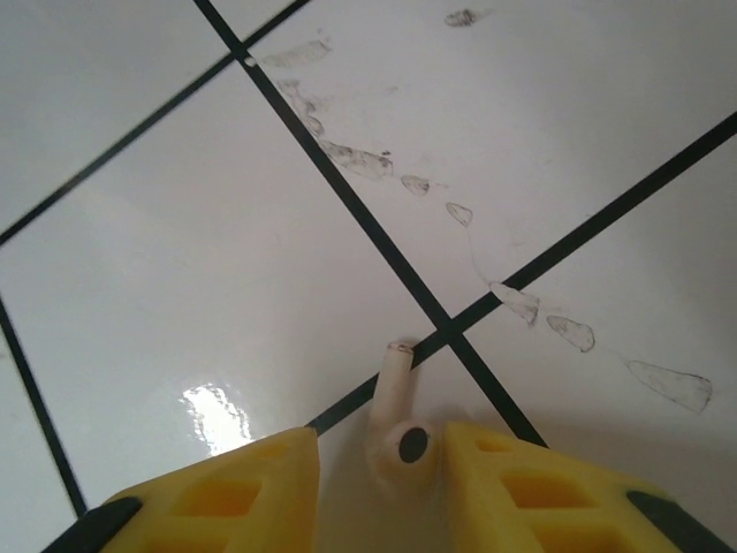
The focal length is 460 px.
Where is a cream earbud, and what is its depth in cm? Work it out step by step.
Location: (403, 448)
Opposite edges: (392, 343), (406, 498)
Span in pixels = √((406 - 392)² + (498 - 343)²) = 156 px
True span ≈ 3.3 cm
Distance from the camera = focal length · true span / span in pixels = 460 · 3.3 / 156 = 9.7 cm
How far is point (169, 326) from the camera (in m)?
0.118
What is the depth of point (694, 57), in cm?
10.3
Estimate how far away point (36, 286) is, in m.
0.130
